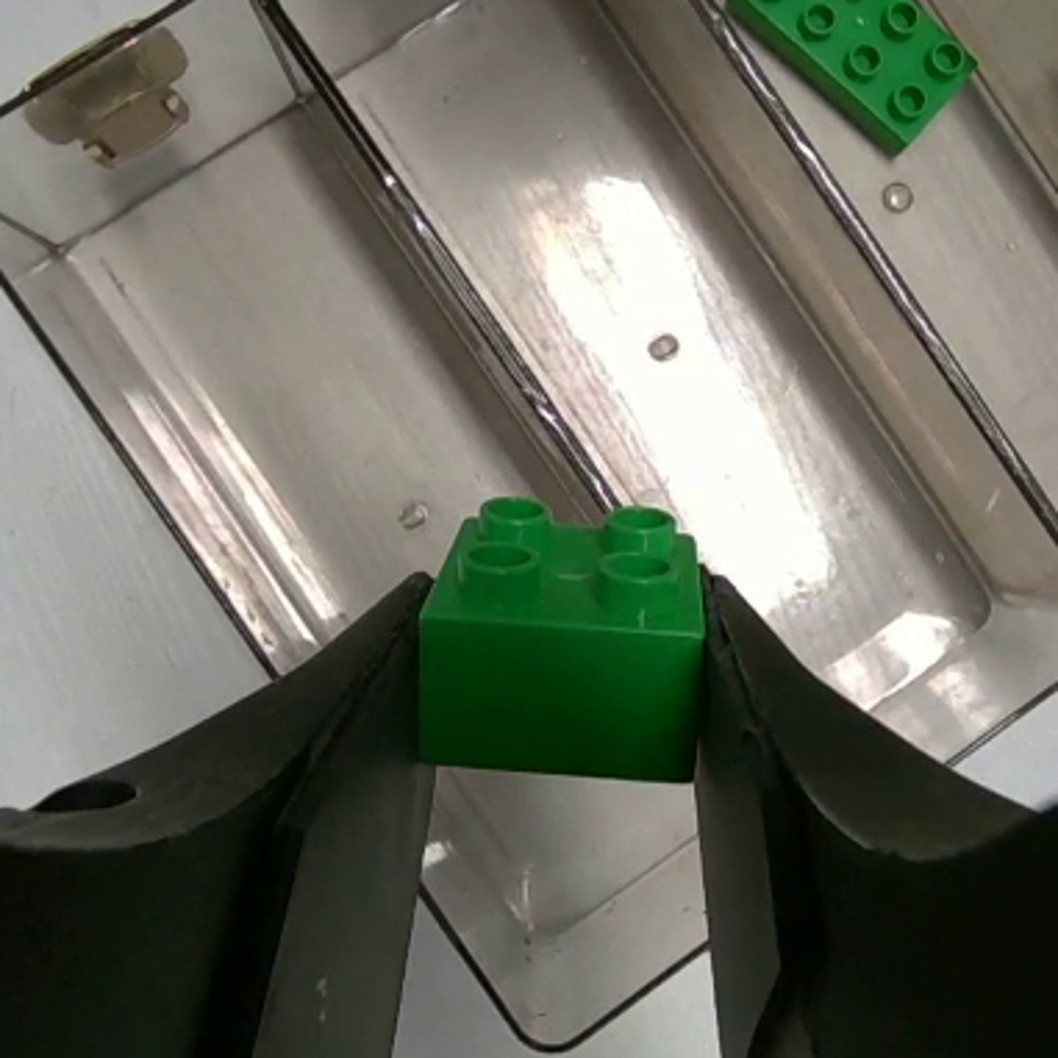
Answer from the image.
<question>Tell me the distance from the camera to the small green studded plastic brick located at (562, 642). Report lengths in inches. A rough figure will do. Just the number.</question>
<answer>5</answer>
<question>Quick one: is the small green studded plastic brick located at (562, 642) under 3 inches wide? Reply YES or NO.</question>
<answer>YES</answer>
